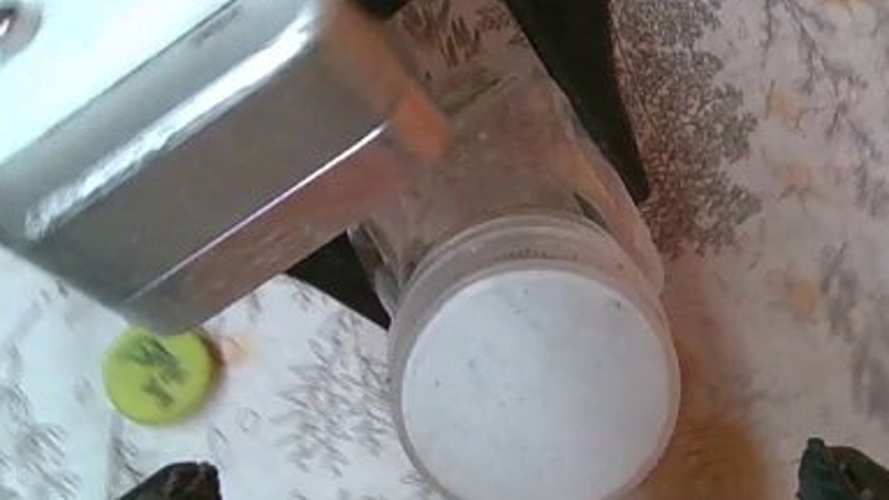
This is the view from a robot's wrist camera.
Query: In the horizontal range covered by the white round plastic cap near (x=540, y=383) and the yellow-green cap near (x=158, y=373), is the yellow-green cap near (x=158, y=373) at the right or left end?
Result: left
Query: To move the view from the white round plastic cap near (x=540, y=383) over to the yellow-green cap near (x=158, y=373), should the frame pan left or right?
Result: left
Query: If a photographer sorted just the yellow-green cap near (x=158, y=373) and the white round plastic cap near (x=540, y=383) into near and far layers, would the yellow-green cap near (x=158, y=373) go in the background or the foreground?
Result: the background
